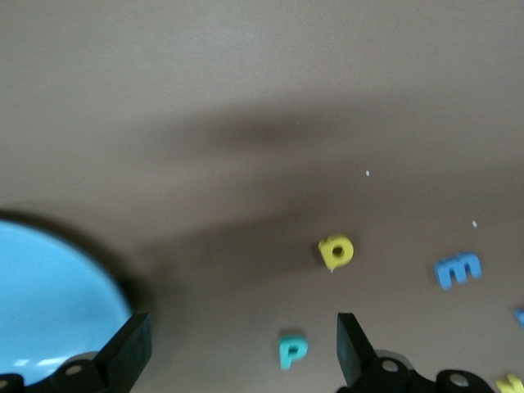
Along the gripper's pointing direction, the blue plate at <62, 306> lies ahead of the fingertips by 8cm.
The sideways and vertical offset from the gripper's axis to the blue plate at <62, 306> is 15cm to the left and 3cm down.
